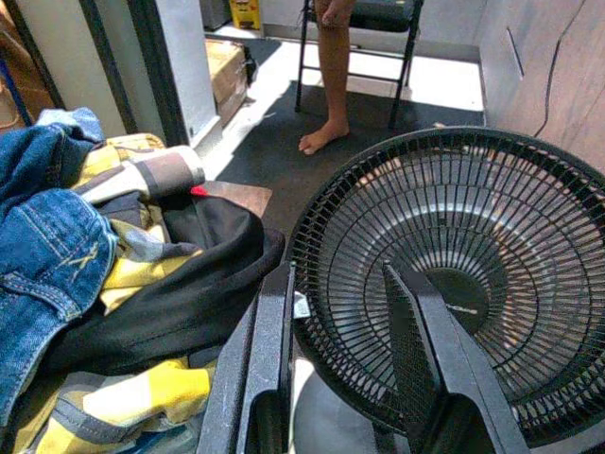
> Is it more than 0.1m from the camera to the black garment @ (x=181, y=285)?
Yes
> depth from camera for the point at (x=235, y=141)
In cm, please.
124.2cm
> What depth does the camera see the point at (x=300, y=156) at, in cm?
119.8cm
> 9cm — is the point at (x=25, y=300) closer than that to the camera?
No
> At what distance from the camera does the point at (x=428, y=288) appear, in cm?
9.1cm
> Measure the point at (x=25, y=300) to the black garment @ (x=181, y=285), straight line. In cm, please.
8.2cm
